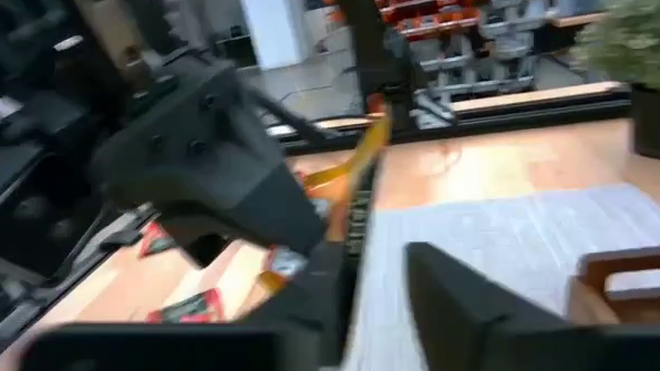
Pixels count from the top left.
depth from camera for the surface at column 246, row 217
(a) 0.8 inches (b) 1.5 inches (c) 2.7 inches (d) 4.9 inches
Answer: (d)
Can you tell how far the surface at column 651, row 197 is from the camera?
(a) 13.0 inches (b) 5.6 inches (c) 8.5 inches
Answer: (a)
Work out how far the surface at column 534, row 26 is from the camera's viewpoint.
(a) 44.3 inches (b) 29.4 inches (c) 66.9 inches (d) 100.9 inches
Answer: (c)
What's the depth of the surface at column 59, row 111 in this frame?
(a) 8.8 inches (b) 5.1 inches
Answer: (b)
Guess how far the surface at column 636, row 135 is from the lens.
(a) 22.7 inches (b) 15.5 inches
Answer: (b)
